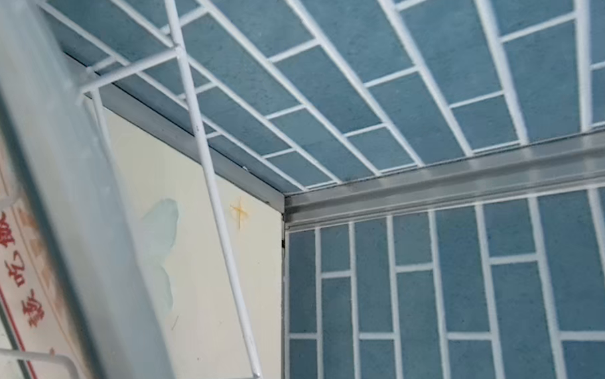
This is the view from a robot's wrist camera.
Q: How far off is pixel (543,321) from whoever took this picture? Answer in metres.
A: About 0.439 metres
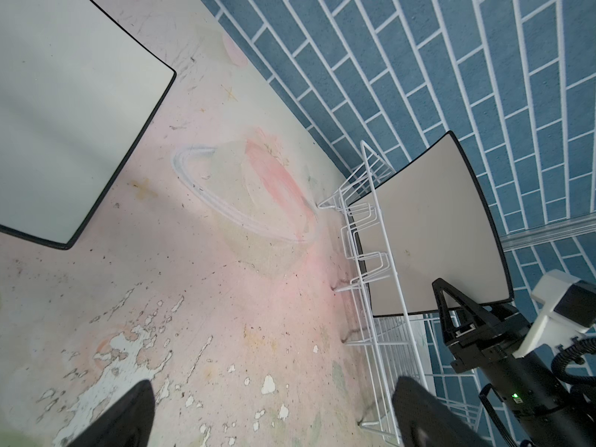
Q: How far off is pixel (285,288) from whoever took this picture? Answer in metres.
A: About 0.342 metres
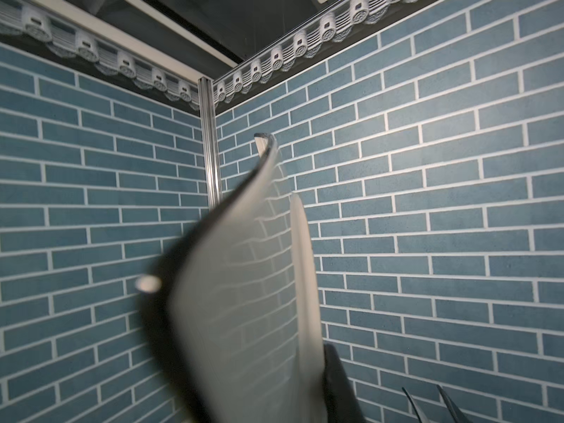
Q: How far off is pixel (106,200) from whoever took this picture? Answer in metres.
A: About 0.617 metres
